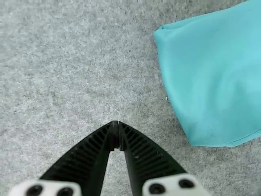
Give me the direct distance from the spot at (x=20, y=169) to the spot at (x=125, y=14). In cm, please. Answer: The distance from the spot at (x=20, y=169) to the spot at (x=125, y=14) is 22.9 centimetres.
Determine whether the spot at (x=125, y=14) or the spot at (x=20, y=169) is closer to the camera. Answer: In the comparison between the spot at (x=125, y=14) and the spot at (x=20, y=169), the closer to the camera is the spot at (x=125, y=14).
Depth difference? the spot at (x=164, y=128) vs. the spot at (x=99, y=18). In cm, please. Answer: With the spot at (x=99, y=18) set to zero depth, the spot at (x=164, y=128) sits at 3.1 centimetres.
